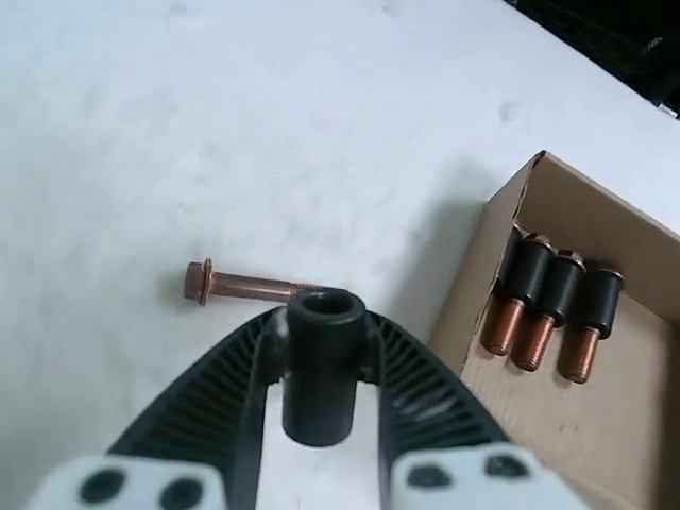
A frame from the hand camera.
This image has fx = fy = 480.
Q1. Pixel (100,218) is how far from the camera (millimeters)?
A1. 217

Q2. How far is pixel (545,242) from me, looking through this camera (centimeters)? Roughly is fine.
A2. 28

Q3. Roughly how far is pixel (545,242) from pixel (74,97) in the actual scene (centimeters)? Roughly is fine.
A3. 26

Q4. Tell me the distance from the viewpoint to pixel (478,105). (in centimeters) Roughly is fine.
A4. 34

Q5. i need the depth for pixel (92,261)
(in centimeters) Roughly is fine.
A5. 21

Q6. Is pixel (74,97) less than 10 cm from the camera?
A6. no

